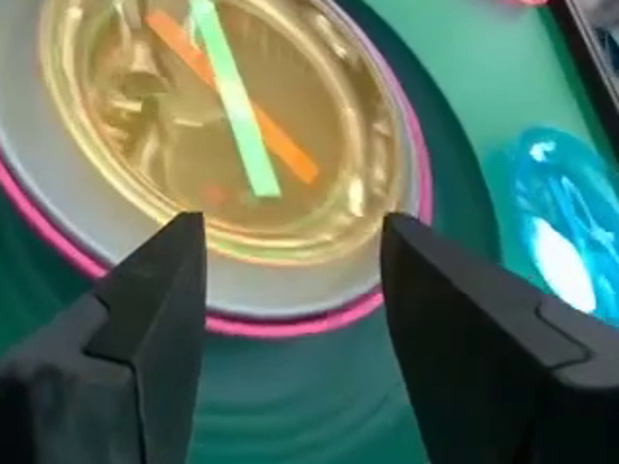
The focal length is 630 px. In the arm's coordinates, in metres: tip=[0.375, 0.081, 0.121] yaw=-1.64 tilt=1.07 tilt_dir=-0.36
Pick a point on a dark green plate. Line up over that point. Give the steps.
Dark green plate: pixel (304, 420)
Where the gripper would land: (80, 413)
Offset right in the picture ≈ 0.053 m
Offset up in the picture ≈ -0.005 m
Picture right, in the arm's axes = (cos(yaw), sin(yaw)) = (cos(-1.64), sin(-1.64)) = (-0.069, -0.998)
Picture up, in the arm's axes = (-sin(yaw), cos(yaw)) = (0.998, -0.069)
Move = offset right × picture right + offset up × picture up = 0.053 × (-0.069, -0.998) + (-0.005) × (0.998, -0.069) = (-0.009, -0.053) m
Goal = tip + move = (0.375, 0.081) + (-0.009, -0.053) = (0.366, 0.028) m
Length of the move = √((-0.009)² + (-0.053)²) = 0.054 m
Lined up already (within 0.02 m)? 0.054 ≥ 0.02, so no
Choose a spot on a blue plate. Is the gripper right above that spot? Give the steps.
Blue plate: pixel (596, 260)
Where the gripper would land: (80, 413)
Offset right in the picture ≈ 0.304 m
Offset up in the picture ≈ 0.123 m
Picture right, in the arm's axes = (cos(yaw), sin(yaw)) = (cos(-1.64), sin(-1.64)) = (-0.069, -0.998)
Picture up, in the arm's axes = (-sin(yaw), cos(yaw)) = (0.998, -0.069)
Move = offset right × picture right + offset up × picture up = 0.304 × (-0.069, -0.998) + 0.123 × (0.998, -0.069) = (0.102, -0.312) m
Goal = tip + move = (0.375, 0.081) + (0.102, -0.312) = (0.477, -0.231) m
Length of the move = √(0.102² + (-0.312)²) = 0.328 m
Lined up (within 0.02 m)? 0.328 ≥ 0.02, so no
